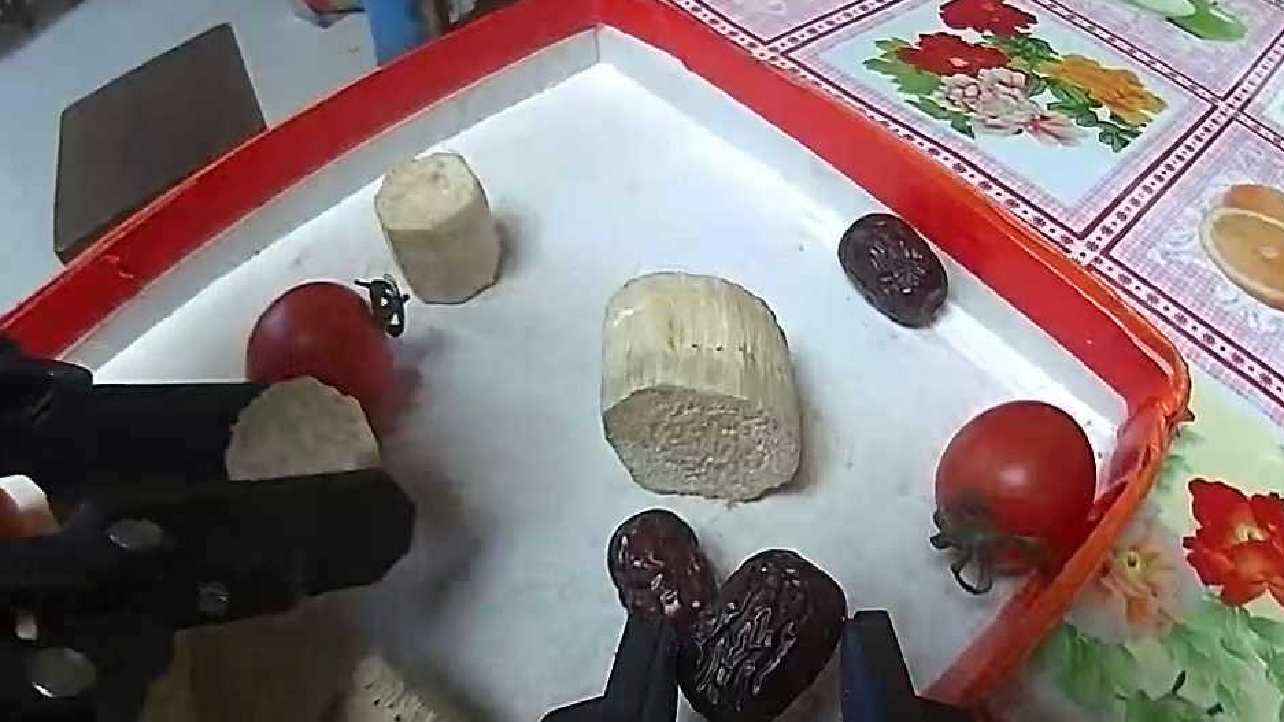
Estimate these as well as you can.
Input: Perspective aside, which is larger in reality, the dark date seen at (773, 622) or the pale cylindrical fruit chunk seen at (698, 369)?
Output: The pale cylindrical fruit chunk
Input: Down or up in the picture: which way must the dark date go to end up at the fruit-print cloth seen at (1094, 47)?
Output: Up
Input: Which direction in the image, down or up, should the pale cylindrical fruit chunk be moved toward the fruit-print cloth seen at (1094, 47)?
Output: Up
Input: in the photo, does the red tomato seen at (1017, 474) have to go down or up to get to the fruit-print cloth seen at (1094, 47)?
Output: Up
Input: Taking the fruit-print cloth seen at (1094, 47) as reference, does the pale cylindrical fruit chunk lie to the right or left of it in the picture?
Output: Left
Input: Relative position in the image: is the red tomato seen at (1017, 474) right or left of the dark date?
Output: Right
